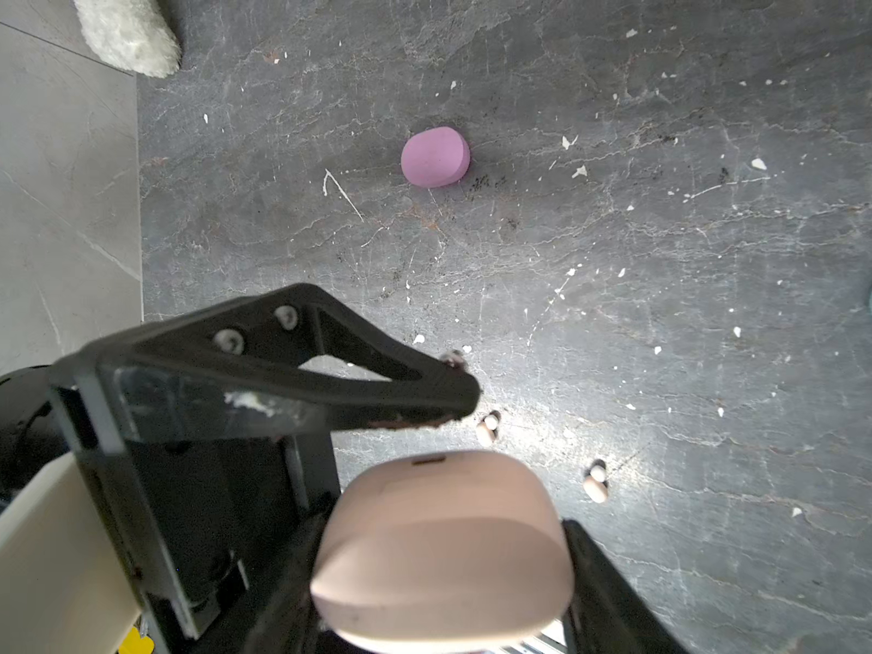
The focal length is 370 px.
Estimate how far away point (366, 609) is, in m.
0.080
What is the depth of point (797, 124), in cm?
23.3
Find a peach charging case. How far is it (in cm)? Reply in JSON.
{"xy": [442, 527], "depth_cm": 7.8}
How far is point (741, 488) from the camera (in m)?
0.273
